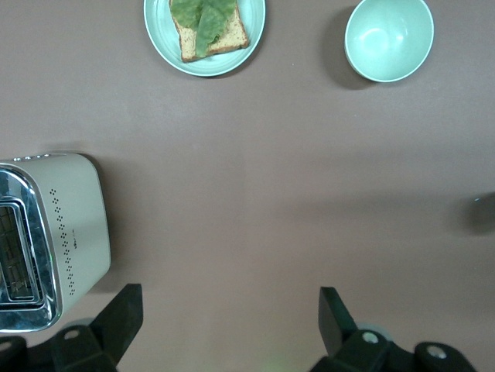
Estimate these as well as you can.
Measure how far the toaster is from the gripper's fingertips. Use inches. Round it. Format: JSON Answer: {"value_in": 15}
